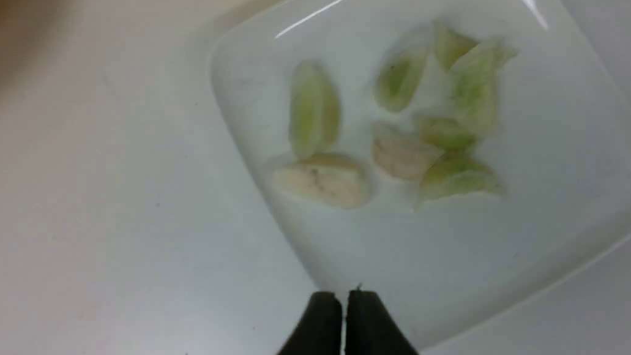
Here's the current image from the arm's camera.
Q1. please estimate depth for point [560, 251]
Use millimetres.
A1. Approximately 345 mm.

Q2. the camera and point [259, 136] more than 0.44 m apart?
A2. no

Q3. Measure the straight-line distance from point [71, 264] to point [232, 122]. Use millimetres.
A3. My estimate is 128 mm.

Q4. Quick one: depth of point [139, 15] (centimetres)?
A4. 36.6 cm.

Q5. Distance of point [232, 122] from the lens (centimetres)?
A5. I'd estimate 33.7 cm.

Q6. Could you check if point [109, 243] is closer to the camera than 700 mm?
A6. yes

